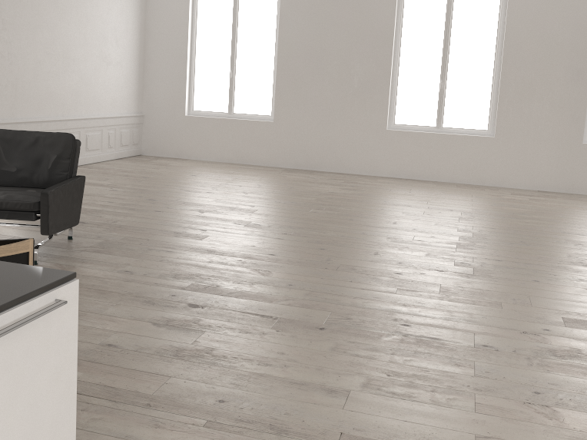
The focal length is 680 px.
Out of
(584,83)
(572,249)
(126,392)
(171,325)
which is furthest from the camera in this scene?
(584,83)

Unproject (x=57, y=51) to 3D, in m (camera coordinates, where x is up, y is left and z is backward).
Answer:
(2.54, 3.57, -9.97)

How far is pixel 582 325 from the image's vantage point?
467cm

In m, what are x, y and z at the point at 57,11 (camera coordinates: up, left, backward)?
(3.11, 3.54, -9.84)

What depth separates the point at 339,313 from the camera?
15.0 ft

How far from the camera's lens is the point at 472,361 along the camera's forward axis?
3912 millimetres

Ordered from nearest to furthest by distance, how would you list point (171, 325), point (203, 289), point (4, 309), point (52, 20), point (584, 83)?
point (4, 309) → point (171, 325) → point (203, 289) → point (52, 20) → point (584, 83)

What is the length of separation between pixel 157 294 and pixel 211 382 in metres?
1.43

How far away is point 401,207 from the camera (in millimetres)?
8851

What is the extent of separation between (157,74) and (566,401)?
1065 cm

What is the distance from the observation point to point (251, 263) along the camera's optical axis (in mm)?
5646

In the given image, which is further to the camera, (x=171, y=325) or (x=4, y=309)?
(x=171, y=325)

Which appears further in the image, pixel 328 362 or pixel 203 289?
pixel 203 289

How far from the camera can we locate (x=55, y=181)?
5725 mm

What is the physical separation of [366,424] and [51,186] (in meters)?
3.75

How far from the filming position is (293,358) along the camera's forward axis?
376 centimetres

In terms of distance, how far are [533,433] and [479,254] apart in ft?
11.5

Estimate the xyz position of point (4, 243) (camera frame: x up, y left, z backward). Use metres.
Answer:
(-0.10, 1.20, -2.80)

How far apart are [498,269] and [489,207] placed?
347cm

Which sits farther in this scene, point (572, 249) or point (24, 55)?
point (24, 55)

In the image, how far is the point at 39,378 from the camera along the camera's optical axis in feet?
6.15

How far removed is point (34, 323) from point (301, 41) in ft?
35.1

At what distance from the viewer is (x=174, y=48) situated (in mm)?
12510
